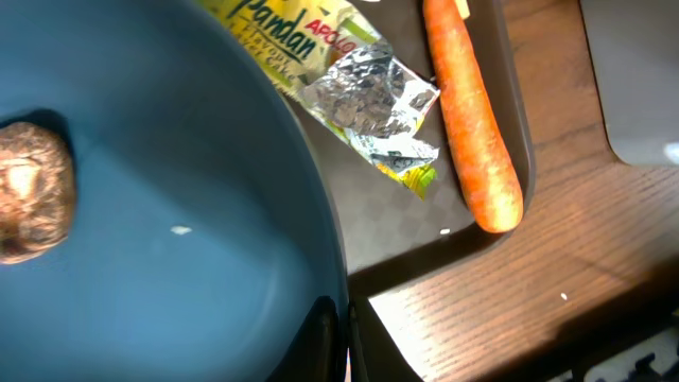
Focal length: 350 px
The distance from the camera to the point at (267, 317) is 12 centimetres.
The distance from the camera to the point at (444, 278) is 22 centimetres.
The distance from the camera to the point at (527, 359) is 24 centimetres.
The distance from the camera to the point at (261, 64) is 17 centimetres.
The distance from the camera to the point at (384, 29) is 18 centimetres.
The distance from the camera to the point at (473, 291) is 22 centimetres.
